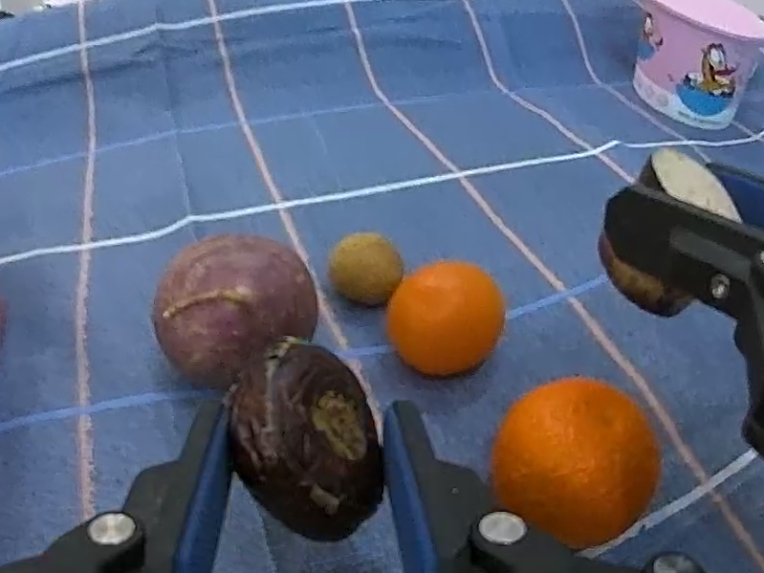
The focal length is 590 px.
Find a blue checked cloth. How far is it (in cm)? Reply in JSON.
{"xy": [453, 115], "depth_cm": 33.0}
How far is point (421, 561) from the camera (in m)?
0.074
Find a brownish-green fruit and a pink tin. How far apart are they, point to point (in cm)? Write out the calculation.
Brownish-green fruit: pixel (304, 438), depth ≈ 10.5 cm
Pink tin: pixel (697, 50), depth ≈ 30.2 cm
Difference in the image plane ≈ 31.2 cm
Depth difference = 30.2 - 10.5 = 19.7 cm
Total distance = sqrt(difference in the image plane^2 + depth difference^2) = sqrt(31.2^2 + 19.7^2) = 36.9 cm
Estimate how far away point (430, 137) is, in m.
0.308
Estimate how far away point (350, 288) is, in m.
0.204
